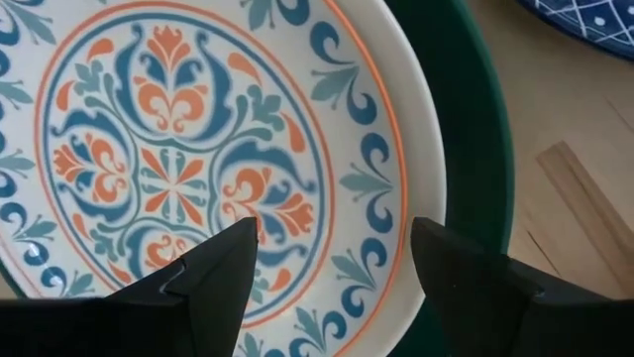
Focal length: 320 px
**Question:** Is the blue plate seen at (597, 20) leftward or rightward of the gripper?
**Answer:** right

